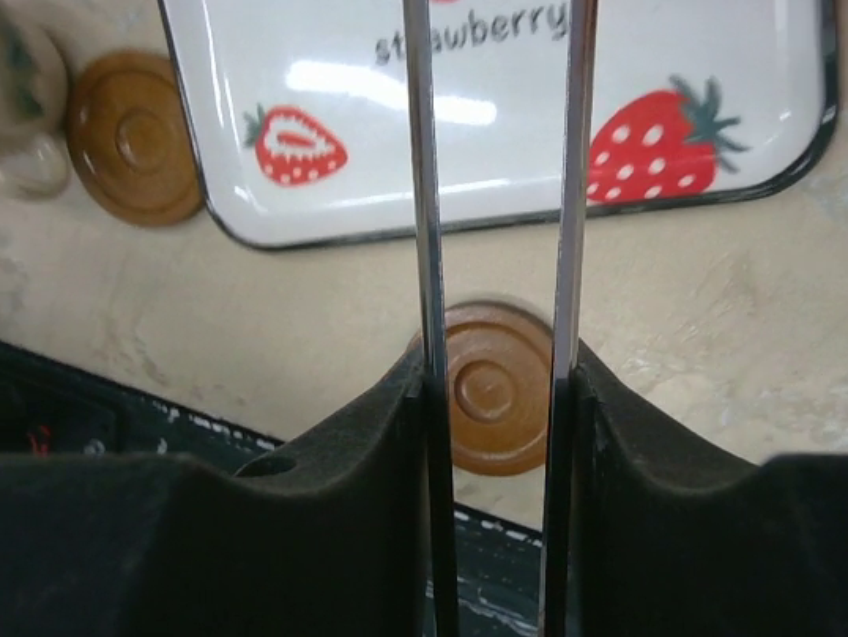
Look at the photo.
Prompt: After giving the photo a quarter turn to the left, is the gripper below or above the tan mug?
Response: Above

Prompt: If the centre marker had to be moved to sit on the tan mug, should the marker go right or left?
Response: Left

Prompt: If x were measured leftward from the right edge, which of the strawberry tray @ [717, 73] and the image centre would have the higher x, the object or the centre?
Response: The centre

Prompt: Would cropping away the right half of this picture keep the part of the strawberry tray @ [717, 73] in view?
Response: No

